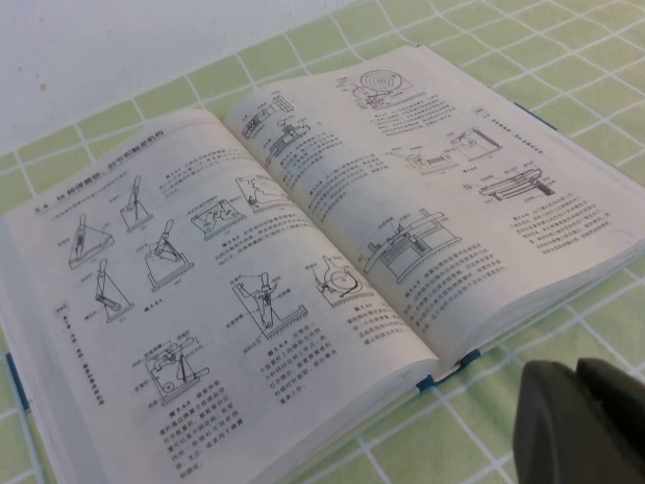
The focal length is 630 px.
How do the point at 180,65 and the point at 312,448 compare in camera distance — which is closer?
the point at 312,448

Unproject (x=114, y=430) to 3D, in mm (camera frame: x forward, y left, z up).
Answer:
(317, 105, -95)

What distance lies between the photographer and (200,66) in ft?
1.781

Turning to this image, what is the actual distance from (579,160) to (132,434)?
339 mm

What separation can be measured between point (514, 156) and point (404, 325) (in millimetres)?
173

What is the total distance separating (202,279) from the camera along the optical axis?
1.178 ft

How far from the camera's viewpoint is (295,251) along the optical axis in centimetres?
36.1

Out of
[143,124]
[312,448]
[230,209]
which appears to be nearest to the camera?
[312,448]

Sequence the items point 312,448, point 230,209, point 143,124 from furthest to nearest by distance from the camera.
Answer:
1. point 143,124
2. point 230,209
3. point 312,448

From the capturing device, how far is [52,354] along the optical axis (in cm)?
35.5

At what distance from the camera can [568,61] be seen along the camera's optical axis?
549mm

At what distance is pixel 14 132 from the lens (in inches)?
18.88

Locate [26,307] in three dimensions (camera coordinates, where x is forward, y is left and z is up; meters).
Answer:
(0.382, 0.179, -0.039)

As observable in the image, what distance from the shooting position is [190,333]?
1.117ft

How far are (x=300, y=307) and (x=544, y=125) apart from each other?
266 mm

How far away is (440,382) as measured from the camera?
335 millimetres

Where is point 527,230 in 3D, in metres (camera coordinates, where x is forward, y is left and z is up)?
(0.381, -0.123, 0.007)

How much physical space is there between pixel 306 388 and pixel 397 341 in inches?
2.04

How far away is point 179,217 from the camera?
1.290 ft

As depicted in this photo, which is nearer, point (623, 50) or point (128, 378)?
point (128, 378)

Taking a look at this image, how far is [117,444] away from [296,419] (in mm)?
91

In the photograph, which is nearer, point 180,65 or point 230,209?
point 230,209

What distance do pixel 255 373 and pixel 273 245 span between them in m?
0.080
